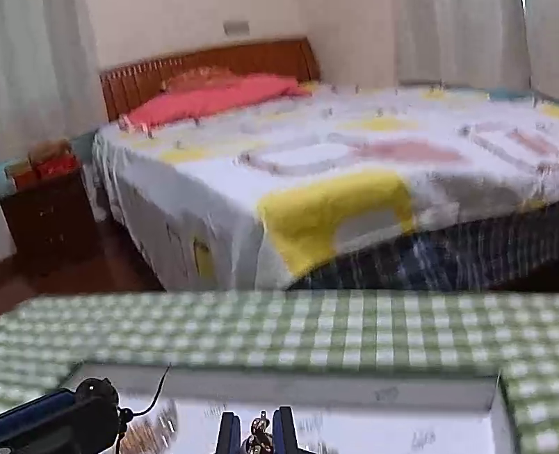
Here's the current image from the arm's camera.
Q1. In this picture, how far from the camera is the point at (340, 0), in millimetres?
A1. 2359

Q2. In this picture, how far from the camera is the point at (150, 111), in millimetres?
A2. 2040

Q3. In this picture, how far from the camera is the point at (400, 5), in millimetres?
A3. 1846

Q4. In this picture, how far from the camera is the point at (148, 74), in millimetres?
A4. 2305

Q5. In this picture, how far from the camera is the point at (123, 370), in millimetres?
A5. 313

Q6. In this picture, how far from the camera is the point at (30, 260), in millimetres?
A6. 1924

